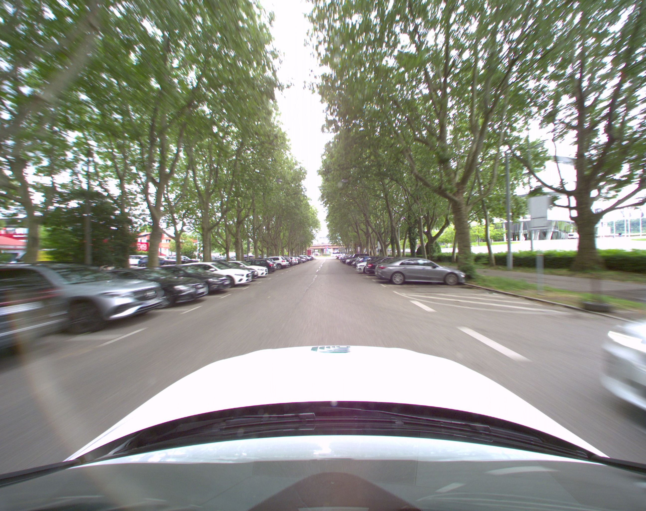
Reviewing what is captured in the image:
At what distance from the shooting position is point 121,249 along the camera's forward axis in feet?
65.8

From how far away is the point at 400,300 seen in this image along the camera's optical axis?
803cm

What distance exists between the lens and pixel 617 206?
13.7 meters

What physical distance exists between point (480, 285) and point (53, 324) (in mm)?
14014

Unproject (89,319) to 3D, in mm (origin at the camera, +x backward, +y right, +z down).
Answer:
(-5508, -5428, 1462)

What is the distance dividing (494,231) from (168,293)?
85.6m

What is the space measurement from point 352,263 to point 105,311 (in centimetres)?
3080

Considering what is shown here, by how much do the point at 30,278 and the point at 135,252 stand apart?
2097 centimetres

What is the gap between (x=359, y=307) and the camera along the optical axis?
7.03m

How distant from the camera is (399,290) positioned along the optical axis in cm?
1017

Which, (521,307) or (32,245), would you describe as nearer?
(521,307)

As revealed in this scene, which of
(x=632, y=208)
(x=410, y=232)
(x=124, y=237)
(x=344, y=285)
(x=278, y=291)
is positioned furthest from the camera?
(x=410, y=232)

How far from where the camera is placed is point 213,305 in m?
8.18

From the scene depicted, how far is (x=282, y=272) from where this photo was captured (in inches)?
941

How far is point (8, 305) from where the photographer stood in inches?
141

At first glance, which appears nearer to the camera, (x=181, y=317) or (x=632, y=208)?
(x=181, y=317)

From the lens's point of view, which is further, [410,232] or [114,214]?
[410,232]

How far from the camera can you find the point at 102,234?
60.9 feet

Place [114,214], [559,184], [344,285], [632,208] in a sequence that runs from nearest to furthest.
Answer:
[344,285] < [632,208] < [559,184] < [114,214]

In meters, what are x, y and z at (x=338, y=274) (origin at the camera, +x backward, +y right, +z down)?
(-18.91, 0.85, 1.61)

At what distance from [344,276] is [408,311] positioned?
1105cm

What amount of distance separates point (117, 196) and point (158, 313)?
23789 mm

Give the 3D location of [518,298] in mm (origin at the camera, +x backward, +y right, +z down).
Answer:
(-8643, 6826, 1550)
